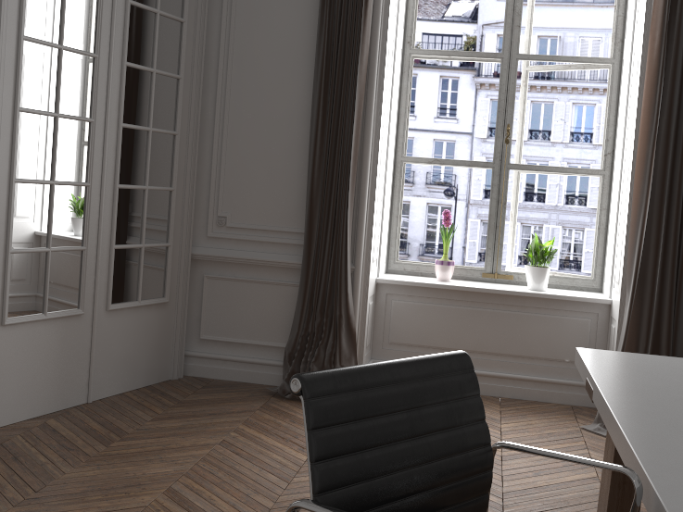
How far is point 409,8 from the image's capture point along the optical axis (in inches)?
217

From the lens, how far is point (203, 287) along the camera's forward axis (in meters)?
5.18

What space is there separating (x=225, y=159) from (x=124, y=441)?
1.94m

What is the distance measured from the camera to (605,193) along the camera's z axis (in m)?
5.34

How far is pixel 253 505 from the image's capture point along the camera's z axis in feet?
10.6

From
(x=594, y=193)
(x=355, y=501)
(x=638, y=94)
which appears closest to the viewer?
(x=355, y=501)

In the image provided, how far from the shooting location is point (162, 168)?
4.81m

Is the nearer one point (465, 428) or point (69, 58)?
point (465, 428)

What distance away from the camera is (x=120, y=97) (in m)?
4.42

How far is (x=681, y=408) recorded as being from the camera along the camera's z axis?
6.84 feet

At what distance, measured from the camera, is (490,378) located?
206 inches

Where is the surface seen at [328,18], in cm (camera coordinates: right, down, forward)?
(-8, -143, 488)

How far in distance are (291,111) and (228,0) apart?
2.64 ft

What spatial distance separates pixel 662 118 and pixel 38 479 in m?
3.64

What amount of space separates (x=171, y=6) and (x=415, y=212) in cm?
420

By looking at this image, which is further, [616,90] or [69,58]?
[616,90]

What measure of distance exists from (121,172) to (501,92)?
2.53 m

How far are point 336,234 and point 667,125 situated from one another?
6.50 ft

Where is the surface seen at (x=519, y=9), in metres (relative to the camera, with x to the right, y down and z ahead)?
(1.18, -1.64, 5.36)

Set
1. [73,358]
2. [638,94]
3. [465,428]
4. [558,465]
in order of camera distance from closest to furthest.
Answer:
[465,428] < [558,465] < [73,358] < [638,94]

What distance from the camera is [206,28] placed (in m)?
4.99

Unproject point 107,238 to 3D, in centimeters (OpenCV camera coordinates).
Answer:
(-126, -10, 446)

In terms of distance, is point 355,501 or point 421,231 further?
point 421,231
